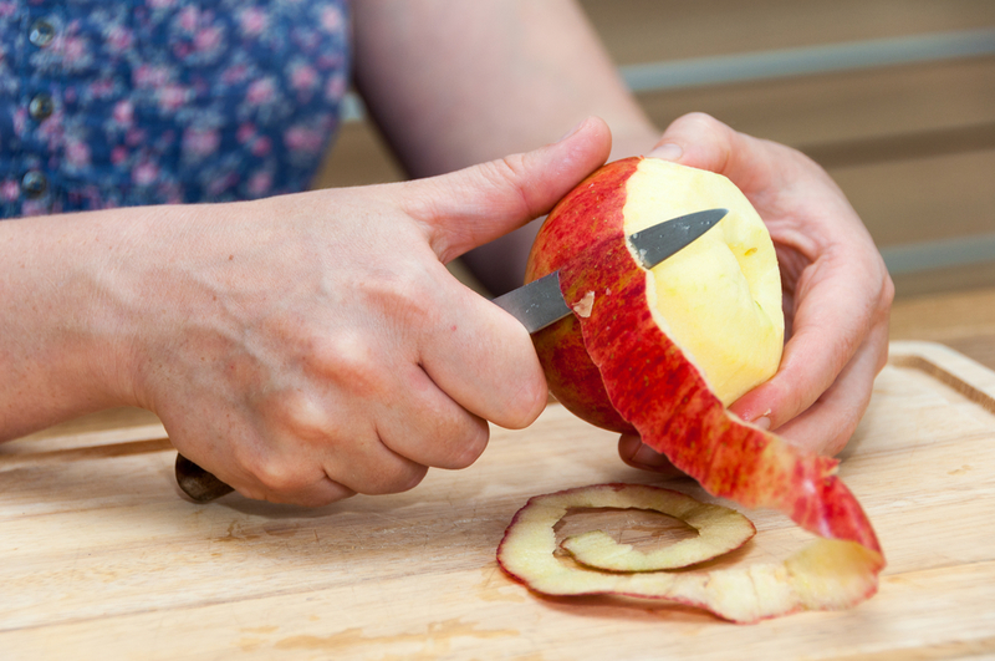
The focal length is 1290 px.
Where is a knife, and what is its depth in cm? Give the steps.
Location: (522, 306)
Opposite edges: (183, 489), (724, 209)
Size in pixels = √((724 − 183)² + (489 − 209)²) = 609 px
Actual size ≈ 18.0 cm
Depth = focal length × actual size ÷ size in pixels = 1290 × 18.0 ÷ 609 = 38.1 cm
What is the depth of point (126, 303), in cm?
38.6
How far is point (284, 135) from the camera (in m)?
0.553
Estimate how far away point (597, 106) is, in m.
0.551
